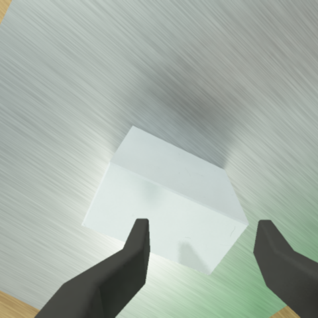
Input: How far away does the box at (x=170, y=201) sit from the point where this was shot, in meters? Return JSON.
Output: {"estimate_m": 0.107}
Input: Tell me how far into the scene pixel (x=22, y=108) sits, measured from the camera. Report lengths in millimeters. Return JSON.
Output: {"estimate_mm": 159}
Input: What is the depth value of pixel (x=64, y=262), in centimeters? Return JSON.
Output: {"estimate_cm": 20.8}
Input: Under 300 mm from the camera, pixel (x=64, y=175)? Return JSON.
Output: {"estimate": true}
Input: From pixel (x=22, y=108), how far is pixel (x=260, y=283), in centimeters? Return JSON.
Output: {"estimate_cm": 23.1}
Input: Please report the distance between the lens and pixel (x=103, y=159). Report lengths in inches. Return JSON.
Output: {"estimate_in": 6.7}
